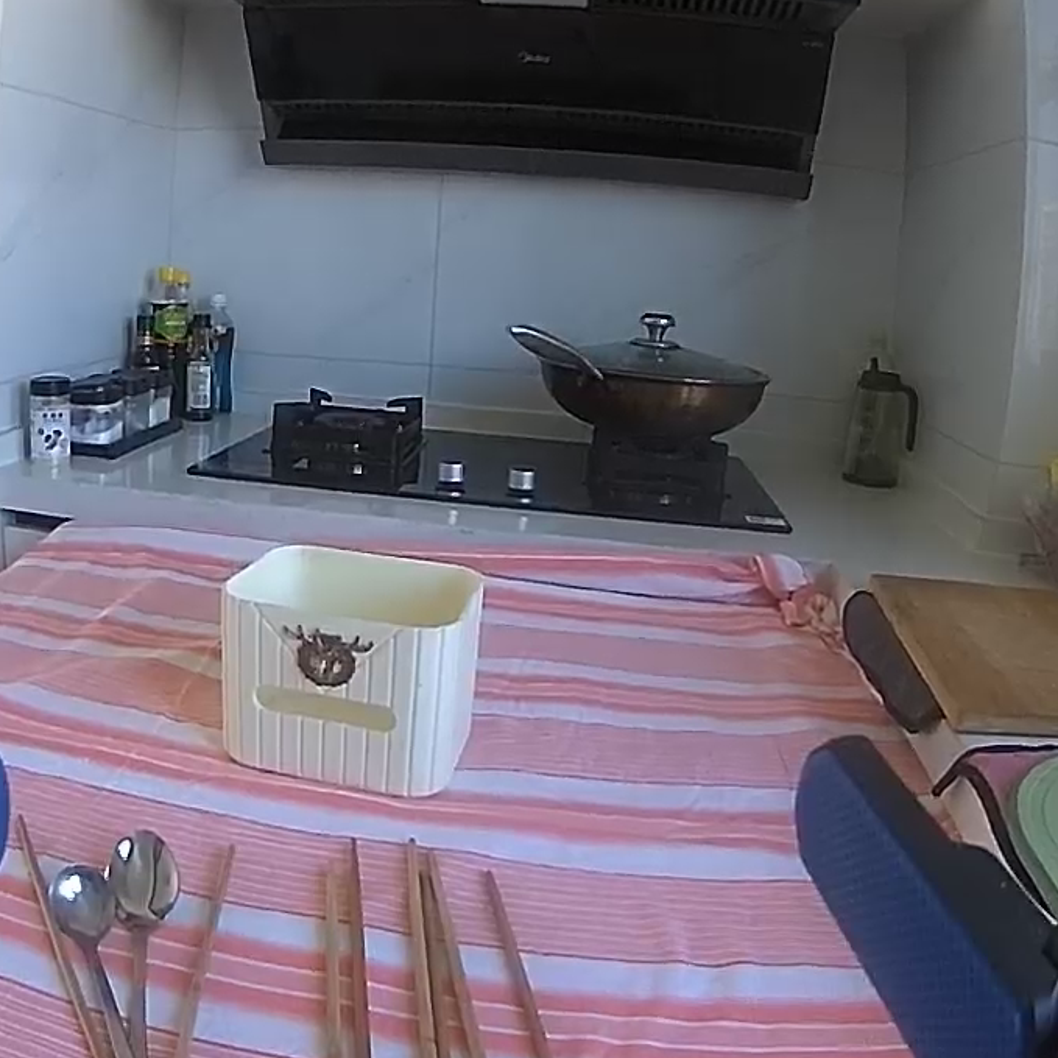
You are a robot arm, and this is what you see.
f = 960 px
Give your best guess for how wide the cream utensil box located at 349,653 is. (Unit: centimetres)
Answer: 16.4 centimetres
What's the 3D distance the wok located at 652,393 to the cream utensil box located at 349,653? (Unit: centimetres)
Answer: 68.3 centimetres
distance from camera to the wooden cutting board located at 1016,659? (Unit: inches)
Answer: 25.1 inches
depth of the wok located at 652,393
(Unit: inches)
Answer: 45.2 inches
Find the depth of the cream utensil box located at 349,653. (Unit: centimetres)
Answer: 58.9 centimetres
